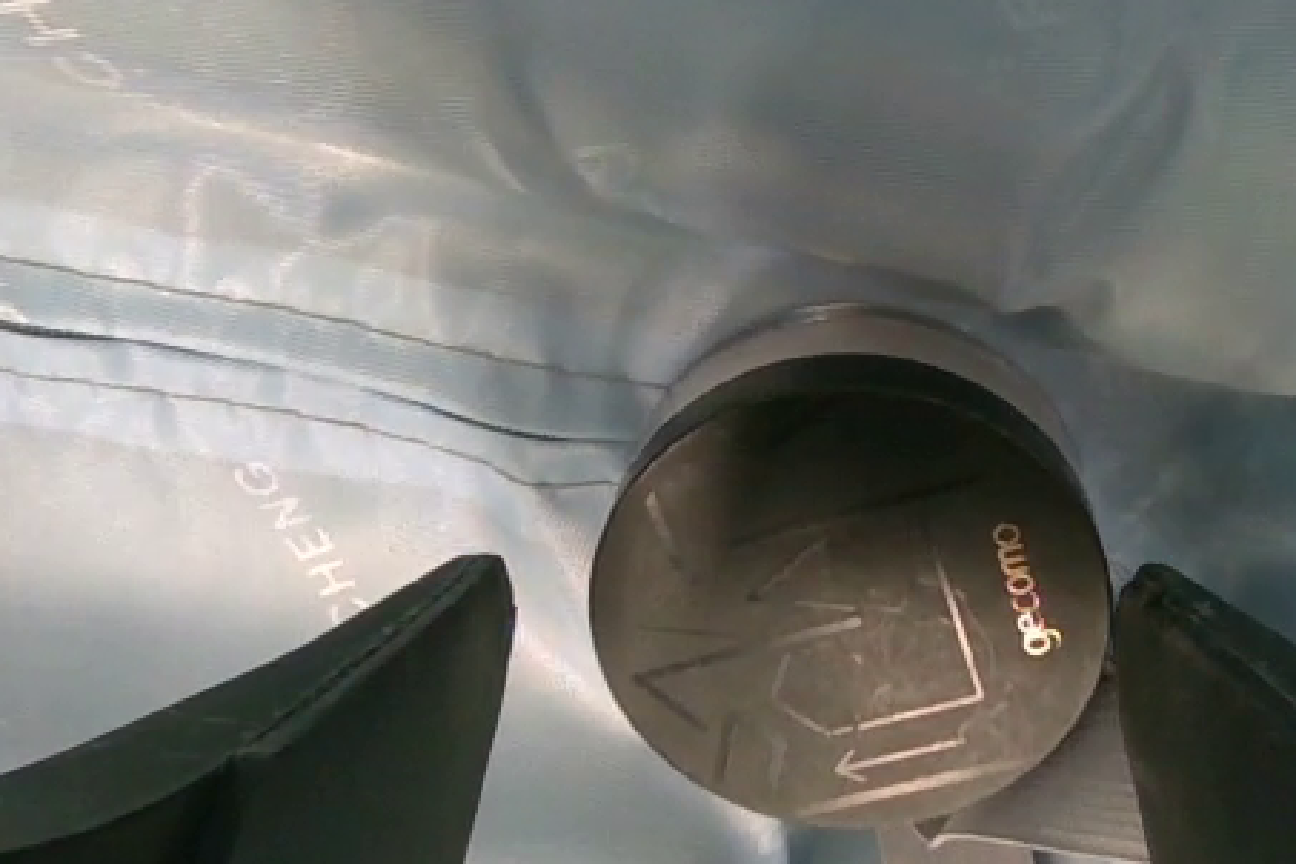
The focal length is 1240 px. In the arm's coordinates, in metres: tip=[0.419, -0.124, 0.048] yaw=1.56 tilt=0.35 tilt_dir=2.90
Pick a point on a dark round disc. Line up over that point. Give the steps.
Dark round disc: at (856, 605)
Spot straight below the gripper: (801, 582)
Gap right in the picture ≈ 0.006 m
Gap up in the picture ≈ 0.001 m
Picture right, in the arm's axes = (cos(yaw), sin(yaw)) = (cos(1.56), sin(1.56)) = (0.011, 1.000)
Picture up, in the arm's axes = (-sin(yaw), cos(yaw)) = (-1.000, 0.011)
Move = gap right × picture right + gap up × picture up = 0.006 × (0.011, 1.000) + 0.001 × (-1.000, 0.011) = (-0.001, 0.006) m
New position = tip + move = (0.419, -0.124) + (-0.001, 0.006) = (0.418, -0.118) m
Length of the move = √((-0.001)² + 0.006²) = 0.006 m
Already lined up (within 0.02 m)? 0.006 < 0.02, so yes
